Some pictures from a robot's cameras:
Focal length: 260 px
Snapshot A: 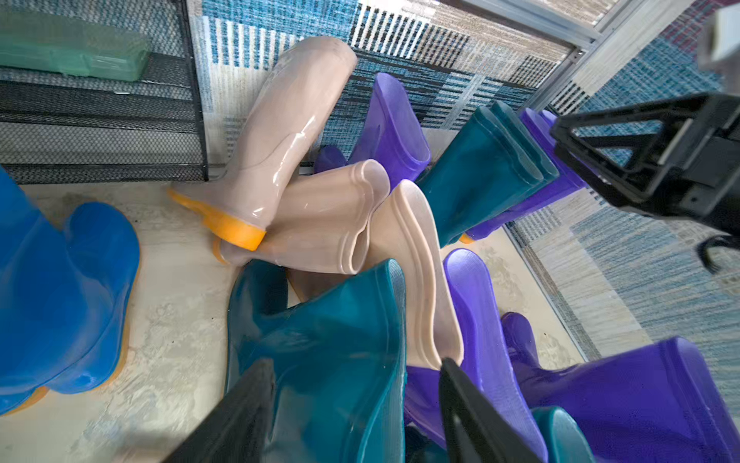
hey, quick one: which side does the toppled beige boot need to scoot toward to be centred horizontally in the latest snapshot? right
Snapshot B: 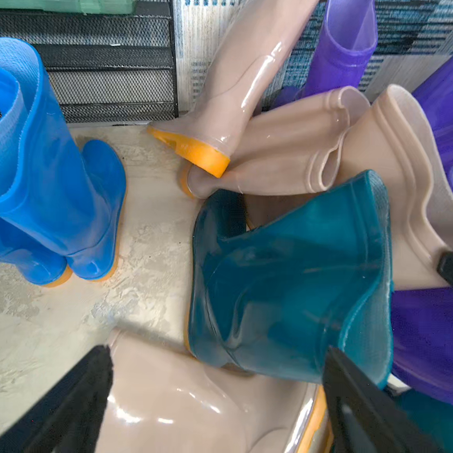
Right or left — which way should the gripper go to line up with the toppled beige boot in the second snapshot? right
